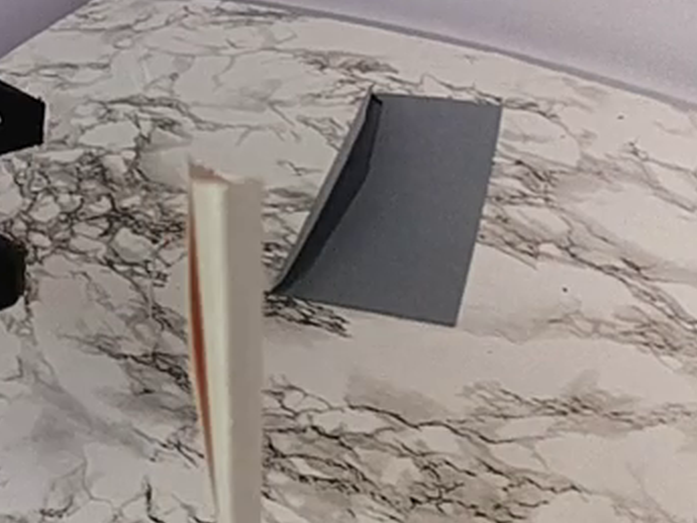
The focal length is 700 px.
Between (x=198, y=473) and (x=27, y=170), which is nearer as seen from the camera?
(x=198, y=473)

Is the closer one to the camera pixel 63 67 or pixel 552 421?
pixel 552 421

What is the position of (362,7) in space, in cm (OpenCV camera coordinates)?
(2.0, -25.5, 67.3)

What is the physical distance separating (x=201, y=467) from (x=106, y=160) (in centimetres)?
29.2

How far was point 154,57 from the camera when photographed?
641 millimetres

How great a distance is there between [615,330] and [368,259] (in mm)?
152

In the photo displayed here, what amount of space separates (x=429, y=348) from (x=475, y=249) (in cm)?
7.9

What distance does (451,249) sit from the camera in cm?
42.3

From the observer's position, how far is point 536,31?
58.8cm

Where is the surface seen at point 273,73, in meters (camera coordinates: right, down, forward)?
(-0.063, -0.164, 0.592)

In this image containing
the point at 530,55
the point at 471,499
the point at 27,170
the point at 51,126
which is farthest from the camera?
the point at 530,55

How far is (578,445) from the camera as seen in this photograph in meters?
0.32

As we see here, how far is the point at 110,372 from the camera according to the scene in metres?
0.37

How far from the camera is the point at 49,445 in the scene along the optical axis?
0.34 meters

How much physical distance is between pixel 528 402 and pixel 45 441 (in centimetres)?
25.5

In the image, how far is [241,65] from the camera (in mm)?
610

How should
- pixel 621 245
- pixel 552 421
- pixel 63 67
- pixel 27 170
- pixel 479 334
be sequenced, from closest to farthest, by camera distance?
pixel 552 421, pixel 479 334, pixel 621 245, pixel 27 170, pixel 63 67

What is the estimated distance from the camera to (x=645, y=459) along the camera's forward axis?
1.031 ft

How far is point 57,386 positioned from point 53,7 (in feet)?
2.03

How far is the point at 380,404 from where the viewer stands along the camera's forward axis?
35.0cm

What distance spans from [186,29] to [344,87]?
0.723ft

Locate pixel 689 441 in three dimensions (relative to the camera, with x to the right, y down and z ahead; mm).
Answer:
(175, 89, 318)
